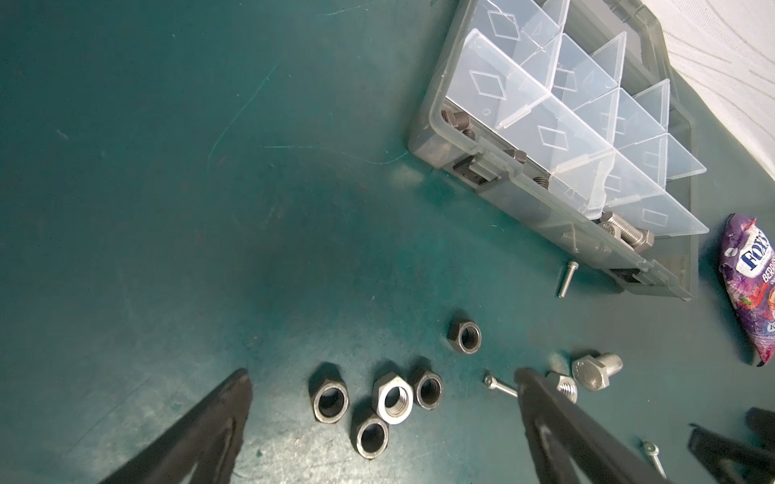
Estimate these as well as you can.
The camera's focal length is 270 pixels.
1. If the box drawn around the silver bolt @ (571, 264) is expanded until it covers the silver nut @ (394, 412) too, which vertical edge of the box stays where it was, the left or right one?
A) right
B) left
A
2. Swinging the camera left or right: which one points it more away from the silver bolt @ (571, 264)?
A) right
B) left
B
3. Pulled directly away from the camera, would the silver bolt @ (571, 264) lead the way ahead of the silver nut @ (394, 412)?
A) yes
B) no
A
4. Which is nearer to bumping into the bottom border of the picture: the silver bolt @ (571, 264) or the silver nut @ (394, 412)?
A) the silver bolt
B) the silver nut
B
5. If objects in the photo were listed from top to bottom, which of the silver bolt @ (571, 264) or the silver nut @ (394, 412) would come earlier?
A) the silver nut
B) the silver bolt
B
